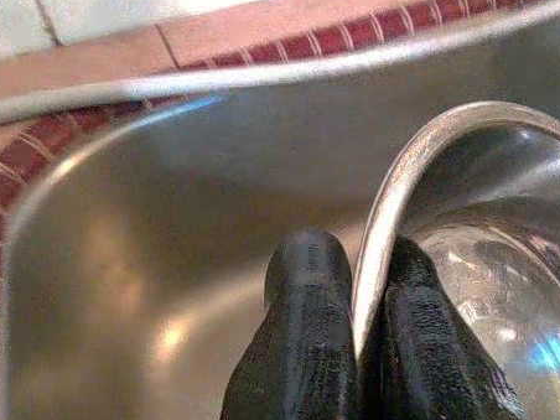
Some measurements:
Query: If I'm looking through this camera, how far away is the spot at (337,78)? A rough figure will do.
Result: 27 cm
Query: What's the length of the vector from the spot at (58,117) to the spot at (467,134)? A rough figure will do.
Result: 20 cm
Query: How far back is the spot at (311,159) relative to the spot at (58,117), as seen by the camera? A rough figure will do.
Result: 6 cm
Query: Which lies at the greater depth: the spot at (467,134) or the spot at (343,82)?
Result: the spot at (343,82)
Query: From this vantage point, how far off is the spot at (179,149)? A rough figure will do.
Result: 26 cm
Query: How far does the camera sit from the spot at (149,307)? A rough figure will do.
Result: 28 cm
